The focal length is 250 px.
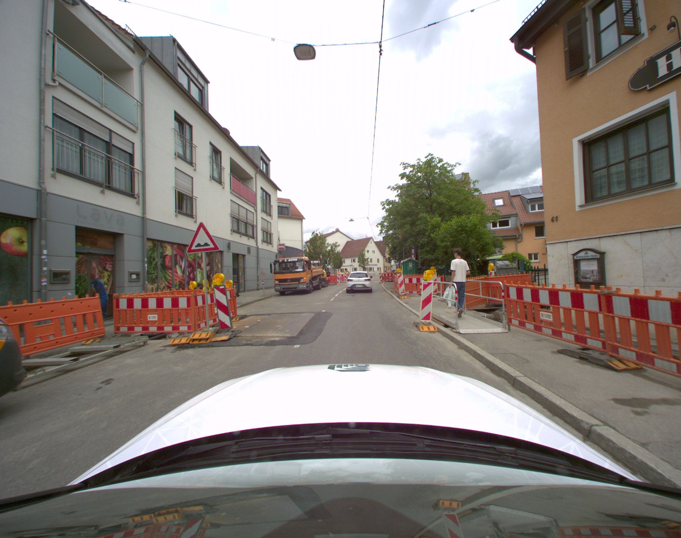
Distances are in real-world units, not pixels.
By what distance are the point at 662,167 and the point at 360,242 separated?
228ft

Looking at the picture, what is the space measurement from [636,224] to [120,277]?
14556mm

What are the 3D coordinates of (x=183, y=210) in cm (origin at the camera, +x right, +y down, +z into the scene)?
(-848, -294, 1337)

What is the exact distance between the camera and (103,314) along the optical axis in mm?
5922

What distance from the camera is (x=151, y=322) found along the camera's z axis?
7.58m

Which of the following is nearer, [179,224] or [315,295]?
[179,224]

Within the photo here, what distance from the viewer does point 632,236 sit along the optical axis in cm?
486

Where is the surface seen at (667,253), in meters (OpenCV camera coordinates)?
(5.59, -0.24, 4.42)

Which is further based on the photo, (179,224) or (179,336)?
(179,224)

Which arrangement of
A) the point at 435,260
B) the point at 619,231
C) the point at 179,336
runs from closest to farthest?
the point at 619,231, the point at 179,336, the point at 435,260

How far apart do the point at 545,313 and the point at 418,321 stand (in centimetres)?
329

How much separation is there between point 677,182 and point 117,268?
49.0 feet

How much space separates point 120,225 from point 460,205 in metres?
16.6

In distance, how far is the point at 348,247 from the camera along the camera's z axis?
76.8 metres

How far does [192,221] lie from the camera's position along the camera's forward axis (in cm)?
1341

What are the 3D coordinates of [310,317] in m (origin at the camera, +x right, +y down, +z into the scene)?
(-1.11, 1.60, 8.19)

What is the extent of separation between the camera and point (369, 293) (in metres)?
16.3

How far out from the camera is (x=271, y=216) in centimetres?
2537

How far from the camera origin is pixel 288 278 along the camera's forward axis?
16904 millimetres

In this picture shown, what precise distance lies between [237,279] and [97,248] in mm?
9875

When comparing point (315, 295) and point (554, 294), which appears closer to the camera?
point (554, 294)

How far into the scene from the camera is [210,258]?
49.3ft

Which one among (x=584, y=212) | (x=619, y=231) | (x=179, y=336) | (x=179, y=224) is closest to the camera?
(x=619, y=231)
